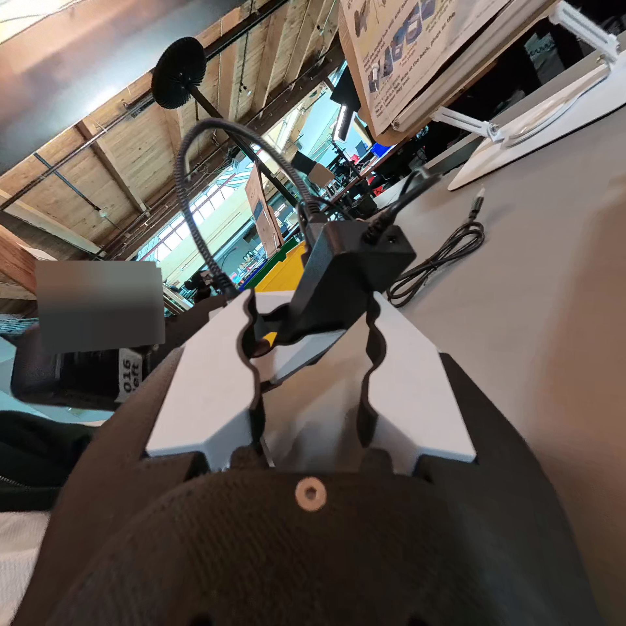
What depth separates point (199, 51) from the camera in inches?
59.05

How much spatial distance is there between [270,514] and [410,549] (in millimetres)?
24

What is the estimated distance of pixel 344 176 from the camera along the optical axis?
3138 mm

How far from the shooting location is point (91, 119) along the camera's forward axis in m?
2.972

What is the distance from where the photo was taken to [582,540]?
9.8 cm

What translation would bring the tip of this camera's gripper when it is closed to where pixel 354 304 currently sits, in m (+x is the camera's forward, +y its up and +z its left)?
(0.001, -0.010, -0.024)

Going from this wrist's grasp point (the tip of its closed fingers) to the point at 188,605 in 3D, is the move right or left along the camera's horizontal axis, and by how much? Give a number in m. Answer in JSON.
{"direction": "left", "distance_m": 0.018}

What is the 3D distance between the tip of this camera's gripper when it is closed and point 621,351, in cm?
15.6

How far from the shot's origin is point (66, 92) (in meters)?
1.789

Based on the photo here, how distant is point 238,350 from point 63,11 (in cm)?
310.1

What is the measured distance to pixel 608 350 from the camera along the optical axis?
0.132m

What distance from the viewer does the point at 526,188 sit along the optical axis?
0.940ft

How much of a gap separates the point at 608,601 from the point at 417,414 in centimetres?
9.7

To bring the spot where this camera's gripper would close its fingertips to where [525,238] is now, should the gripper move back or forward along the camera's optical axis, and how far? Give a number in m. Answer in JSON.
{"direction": "forward", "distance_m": 0.080}

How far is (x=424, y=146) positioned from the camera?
197.8 cm

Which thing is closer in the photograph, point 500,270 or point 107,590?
point 107,590

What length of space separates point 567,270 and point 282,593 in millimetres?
239

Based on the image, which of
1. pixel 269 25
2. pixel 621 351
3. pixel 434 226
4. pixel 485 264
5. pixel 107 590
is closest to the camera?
pixel 107 590

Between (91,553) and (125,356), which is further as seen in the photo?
(125,356)

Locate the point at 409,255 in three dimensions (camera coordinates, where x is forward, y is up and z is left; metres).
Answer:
(0.126, 0.028, -0.046)

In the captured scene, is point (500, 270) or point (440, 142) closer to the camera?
point (500, 270)

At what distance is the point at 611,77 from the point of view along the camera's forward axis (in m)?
0.307

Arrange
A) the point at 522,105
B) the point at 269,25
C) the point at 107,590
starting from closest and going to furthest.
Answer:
the point at 107,590 < the point at 522,105 < the point at 269,25

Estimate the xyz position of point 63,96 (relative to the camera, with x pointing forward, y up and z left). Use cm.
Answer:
(178.6, 147.1, 169.5)

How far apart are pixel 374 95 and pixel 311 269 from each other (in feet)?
1.445

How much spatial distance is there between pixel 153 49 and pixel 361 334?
9.411 feet

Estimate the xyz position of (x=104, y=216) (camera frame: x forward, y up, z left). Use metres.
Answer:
(4.679, 1.728, 3.721)
